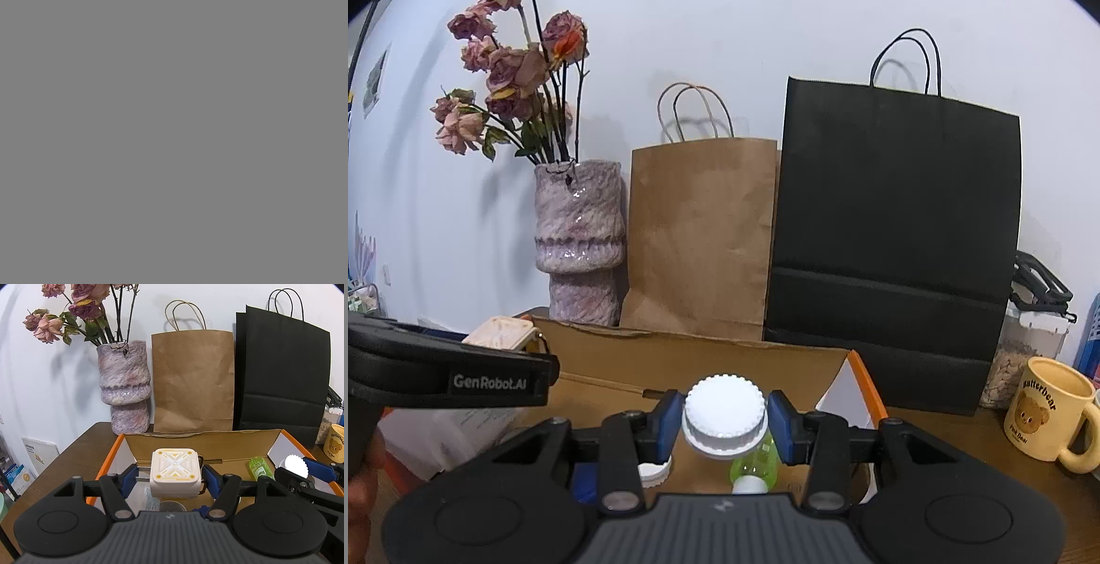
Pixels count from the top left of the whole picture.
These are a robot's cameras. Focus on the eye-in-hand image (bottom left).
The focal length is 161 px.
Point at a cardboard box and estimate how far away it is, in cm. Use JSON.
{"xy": [215, 443], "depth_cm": 29.9}
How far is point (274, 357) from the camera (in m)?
0.270
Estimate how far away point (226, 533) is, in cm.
4.7
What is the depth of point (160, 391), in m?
0.413
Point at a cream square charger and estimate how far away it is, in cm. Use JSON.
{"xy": [175, 471], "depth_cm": 12.8}
